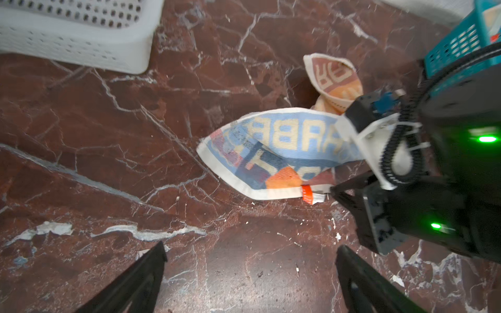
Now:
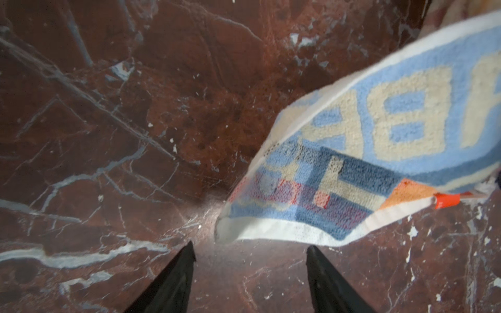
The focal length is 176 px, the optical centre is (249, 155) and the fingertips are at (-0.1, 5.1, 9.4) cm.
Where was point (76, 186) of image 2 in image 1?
[167, 190]
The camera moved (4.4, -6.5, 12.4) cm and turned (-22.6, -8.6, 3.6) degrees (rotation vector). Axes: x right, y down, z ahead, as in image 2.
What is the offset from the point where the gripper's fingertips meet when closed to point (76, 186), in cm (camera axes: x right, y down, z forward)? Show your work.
Match in image 1: (167, 190)
Lens distortion: small
Without the rotation = (167, 190) rotated by (22.6, 8.6, -3.6) degrees = (198, 124)
Shift in x = 198 - 76 = 122 px
Pixels from centre = 198 - 249 = -51 px
Depth = (focal length × move right - pixels from centre × move ahead) / shift = (176 × 4.4 - (-51) × 12.4) / 122 = (774.4 - (-632.4)) / 122 = 1406.8 / 122 = 11.5 cm
Right of the camera ≈ -11.4 cm
Down from the camera ≈ 1.9 cm
Offset = (right, down, depth) - fingertips = (-11.4, 1.9, 11.5) - (-0.1, 5.1, 9.4) = (-11.3, -3.2, 2.1) cm
Between the fingers? no
